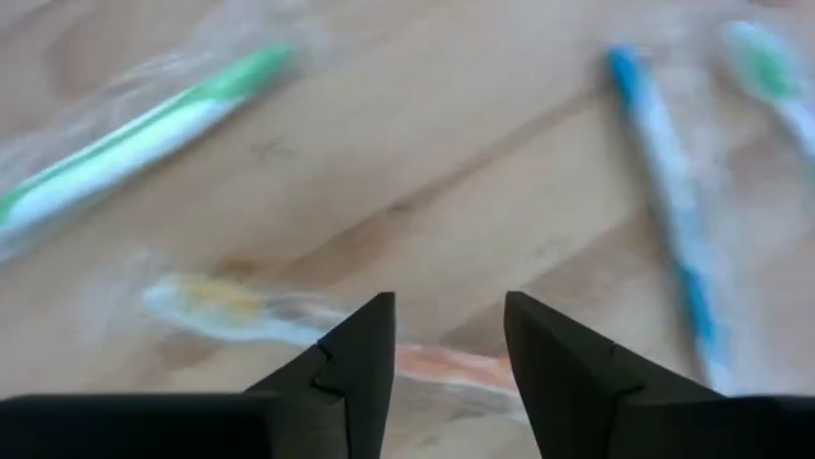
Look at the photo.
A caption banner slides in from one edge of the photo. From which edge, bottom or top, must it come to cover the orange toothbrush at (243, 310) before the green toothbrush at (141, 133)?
bottom
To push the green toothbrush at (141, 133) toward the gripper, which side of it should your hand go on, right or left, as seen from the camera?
left
